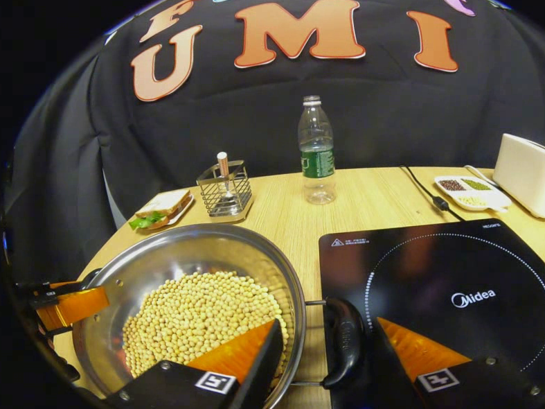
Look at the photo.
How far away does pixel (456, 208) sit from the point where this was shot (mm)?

334

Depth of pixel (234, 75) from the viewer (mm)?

582

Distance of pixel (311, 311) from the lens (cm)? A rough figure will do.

21

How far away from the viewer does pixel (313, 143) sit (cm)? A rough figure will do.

40

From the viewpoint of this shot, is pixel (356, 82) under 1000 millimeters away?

yes

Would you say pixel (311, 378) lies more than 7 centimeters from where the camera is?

yes

